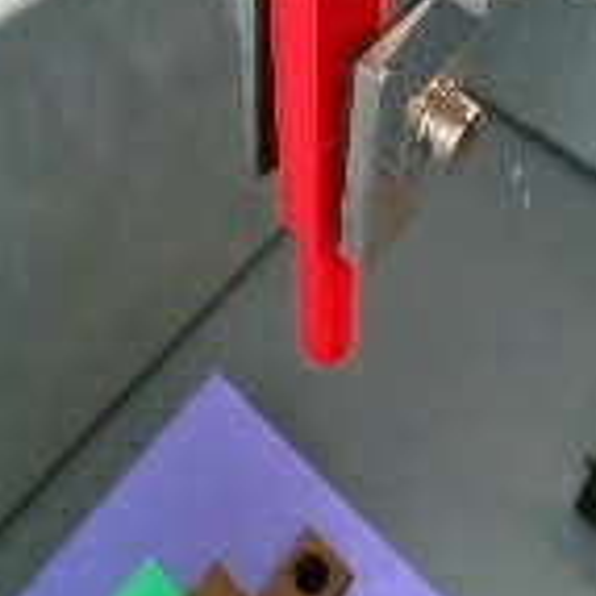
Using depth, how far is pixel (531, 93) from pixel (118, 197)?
I'd say 38cm.
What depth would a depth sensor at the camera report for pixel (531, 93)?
Roughly 61cm from the viewpoint.
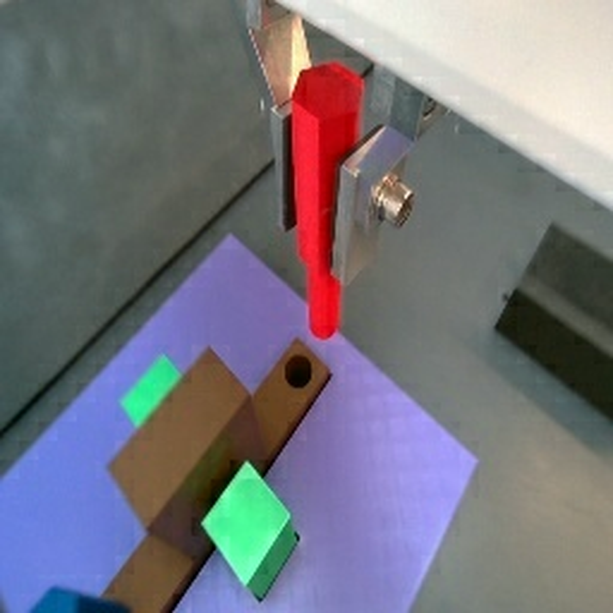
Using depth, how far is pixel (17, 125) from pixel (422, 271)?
I'd say 37cm.
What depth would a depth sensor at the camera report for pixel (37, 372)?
Roughly 32cm from the viewpoint.
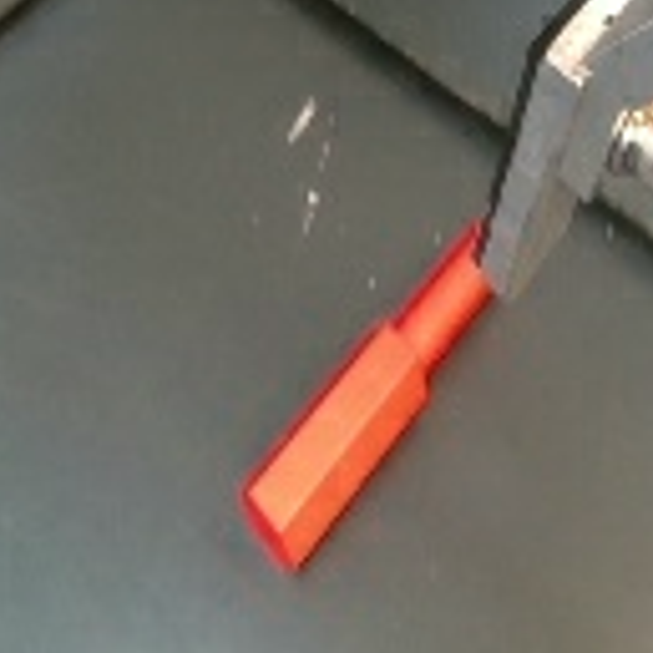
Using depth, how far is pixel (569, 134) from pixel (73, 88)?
I'd say 23cm.
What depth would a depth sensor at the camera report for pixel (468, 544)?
Roughly 23cm from the viewpoint.
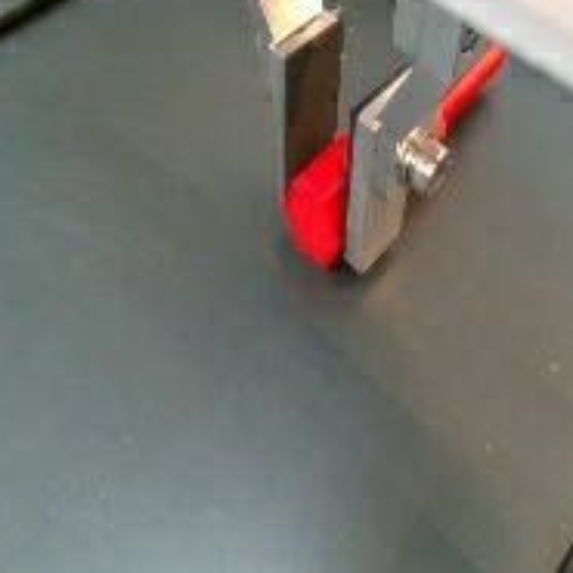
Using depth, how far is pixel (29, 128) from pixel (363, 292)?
I'd say 15cm.
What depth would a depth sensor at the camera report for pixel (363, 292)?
Roughly 14cm from the viewpoint.
